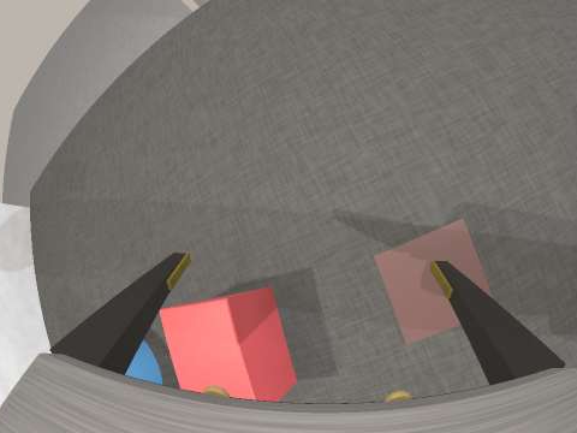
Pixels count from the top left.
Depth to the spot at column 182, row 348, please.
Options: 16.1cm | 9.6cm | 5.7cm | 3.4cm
16.1cm
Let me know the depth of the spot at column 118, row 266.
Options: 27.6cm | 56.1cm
27.6cm
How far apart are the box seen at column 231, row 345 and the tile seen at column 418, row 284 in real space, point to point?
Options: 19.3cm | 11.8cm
11.8cm
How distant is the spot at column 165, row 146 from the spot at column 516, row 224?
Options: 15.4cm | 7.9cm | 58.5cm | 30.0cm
30.0cm
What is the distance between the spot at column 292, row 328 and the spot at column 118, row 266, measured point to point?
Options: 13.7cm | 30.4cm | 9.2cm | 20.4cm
20.4cm
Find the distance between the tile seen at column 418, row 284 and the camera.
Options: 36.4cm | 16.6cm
16.6cm
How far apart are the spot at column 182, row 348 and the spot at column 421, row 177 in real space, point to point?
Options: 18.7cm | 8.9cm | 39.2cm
18.7cm
